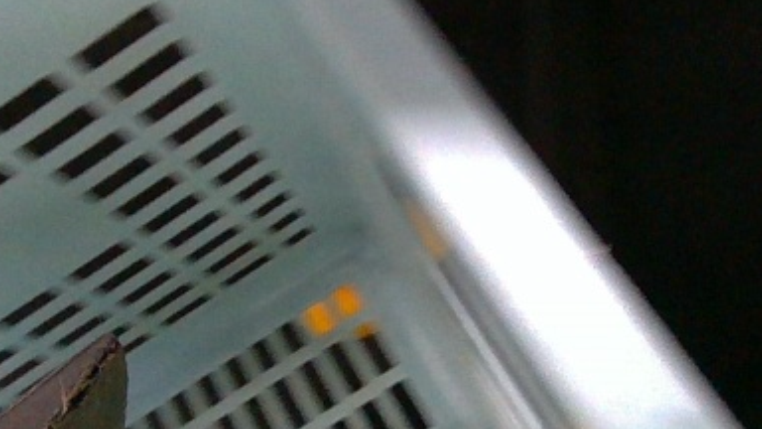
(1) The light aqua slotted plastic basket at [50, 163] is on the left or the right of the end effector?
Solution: left
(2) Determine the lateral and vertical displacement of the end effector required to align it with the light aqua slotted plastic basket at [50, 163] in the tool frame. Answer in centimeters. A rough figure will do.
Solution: left: 10 and down: 3
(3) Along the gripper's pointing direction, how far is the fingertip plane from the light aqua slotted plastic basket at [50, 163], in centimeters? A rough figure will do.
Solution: 12
